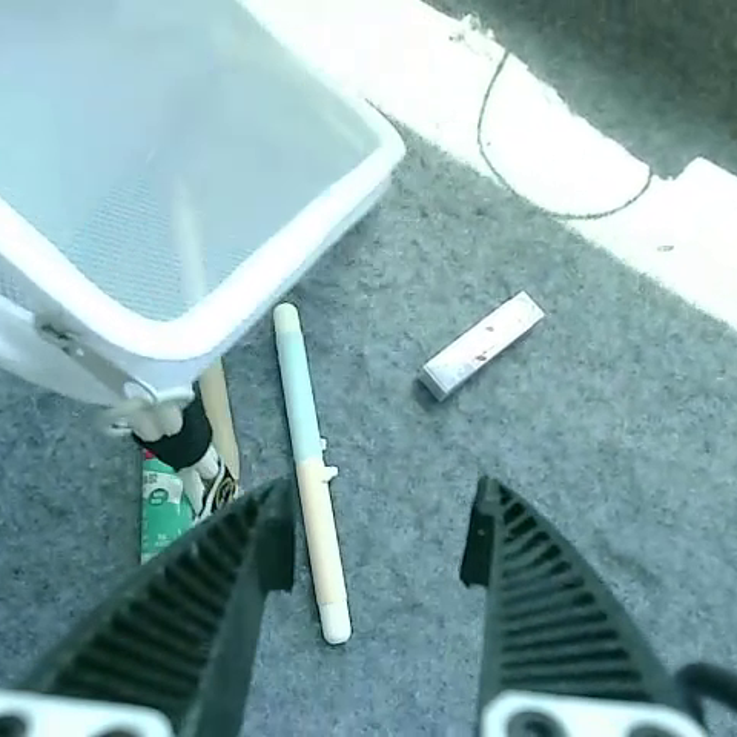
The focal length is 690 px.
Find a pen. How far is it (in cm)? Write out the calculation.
Location: (303, 462)
Edge pixels: (290, 305), (342, 642)
Apparent size = sqrt((342 - 290)^2 + (642 - 305)^2) = 341 px
Actual size ≈ 14.0 cm
Distance from the camera = focal length * actual size / apparent size = 690 * 14.0 / 341 = 28.3 cm
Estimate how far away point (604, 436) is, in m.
0.308
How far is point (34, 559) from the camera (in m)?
0.269
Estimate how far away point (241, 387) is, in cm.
29.8
